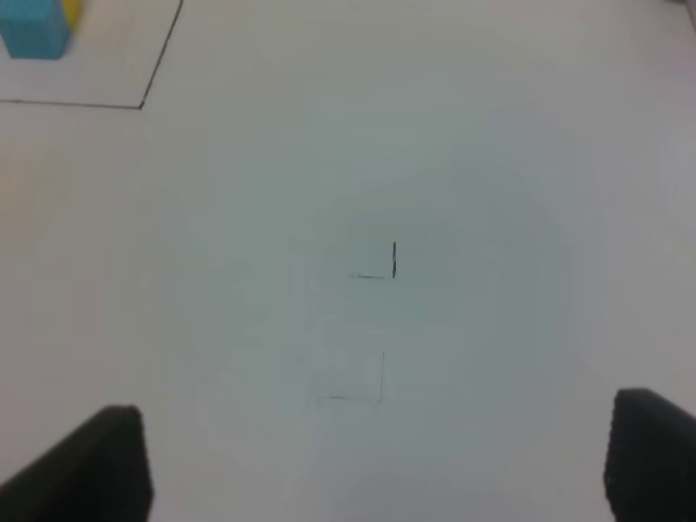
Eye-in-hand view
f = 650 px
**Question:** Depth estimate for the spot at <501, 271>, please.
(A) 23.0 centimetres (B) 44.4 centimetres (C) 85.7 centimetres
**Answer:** (B)

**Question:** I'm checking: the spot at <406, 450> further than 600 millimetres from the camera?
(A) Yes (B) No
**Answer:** (B)

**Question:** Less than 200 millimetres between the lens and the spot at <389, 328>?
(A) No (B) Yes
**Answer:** (A)

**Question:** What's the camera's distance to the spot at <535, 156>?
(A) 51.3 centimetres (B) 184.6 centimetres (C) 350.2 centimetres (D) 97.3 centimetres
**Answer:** (A)

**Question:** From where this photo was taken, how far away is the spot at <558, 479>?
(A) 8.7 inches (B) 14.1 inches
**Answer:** (B)

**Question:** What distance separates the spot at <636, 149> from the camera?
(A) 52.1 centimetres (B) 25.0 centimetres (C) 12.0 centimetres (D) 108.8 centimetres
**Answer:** (A)

